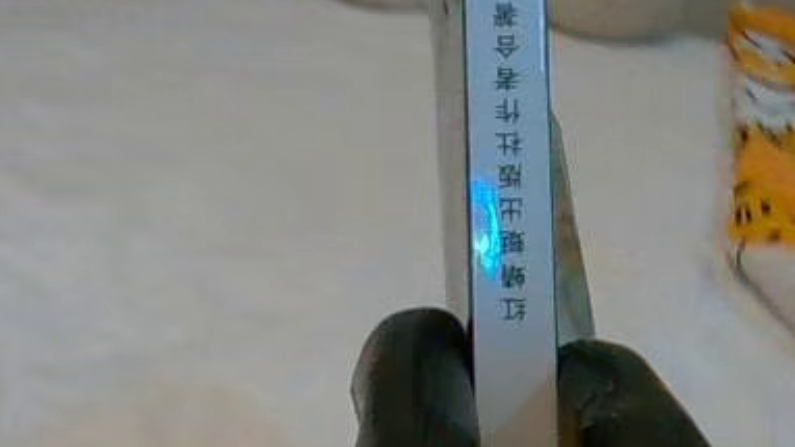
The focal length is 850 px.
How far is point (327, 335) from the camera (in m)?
0.398
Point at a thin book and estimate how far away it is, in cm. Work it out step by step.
Pixel: (506, 129)
Edges: (461, 316), (556, 311)
Size in pixels = √((556 − 461)² + (316 − 311)²) = 95 px
Actual size ≈ 1.0 cm
Depth = focal length × actual size / size in pixels = 850 × 1.0 / 95 = 8.9 cm
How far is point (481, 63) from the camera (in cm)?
9.1
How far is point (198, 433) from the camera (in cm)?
32.8
